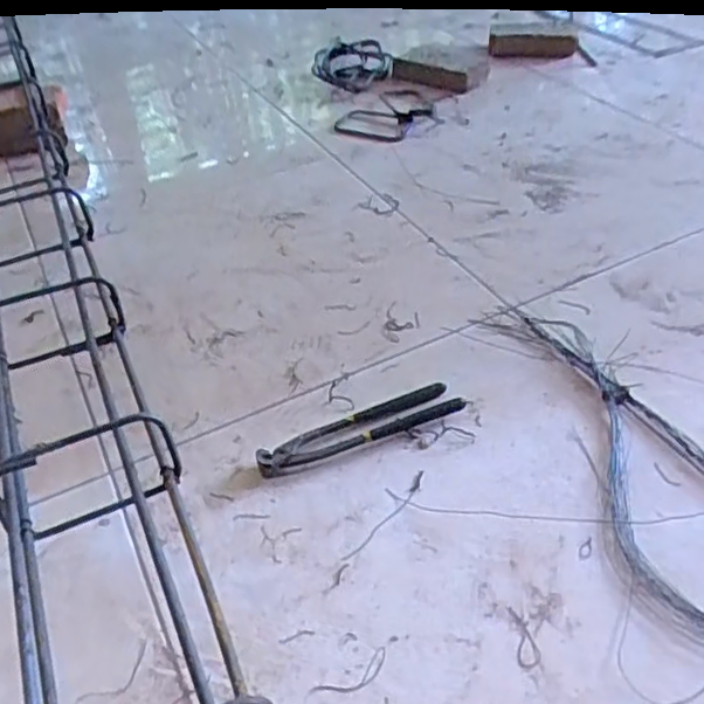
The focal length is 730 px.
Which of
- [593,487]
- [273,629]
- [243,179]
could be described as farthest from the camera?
[243,179]

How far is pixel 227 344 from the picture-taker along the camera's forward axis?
847 millimetres

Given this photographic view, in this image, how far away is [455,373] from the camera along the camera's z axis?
803 millimetres

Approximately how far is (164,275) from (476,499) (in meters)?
0.493

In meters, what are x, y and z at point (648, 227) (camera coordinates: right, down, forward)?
(0.417, -0.175, 1.021)

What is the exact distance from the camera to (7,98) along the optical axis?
1.095 m

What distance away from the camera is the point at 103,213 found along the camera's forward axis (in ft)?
3.167

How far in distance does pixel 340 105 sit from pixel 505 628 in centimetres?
86.7

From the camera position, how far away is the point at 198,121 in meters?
1.152

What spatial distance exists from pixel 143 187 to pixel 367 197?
31.5cm

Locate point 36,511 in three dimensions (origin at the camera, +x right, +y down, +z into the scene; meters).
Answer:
(-0.302, 0.153, 0.695)

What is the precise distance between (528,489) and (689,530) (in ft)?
0.468

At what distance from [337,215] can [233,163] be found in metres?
0.203

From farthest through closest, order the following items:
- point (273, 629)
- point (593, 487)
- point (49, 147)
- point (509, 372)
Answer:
point (49, 147)
point (509, 372)
point (593, 487)
point (273, 629)

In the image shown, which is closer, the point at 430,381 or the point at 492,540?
the point at 492,540

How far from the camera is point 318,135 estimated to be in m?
1.116

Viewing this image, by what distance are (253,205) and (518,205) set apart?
0.387 meters

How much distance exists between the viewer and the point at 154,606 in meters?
0.617

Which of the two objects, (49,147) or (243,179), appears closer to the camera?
(49,147)

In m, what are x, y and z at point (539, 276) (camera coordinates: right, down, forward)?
(0.241, -0.097, 0.934)

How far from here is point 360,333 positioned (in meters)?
0.864

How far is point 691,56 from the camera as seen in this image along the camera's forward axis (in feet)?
4.508

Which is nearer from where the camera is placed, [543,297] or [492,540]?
[492,540]
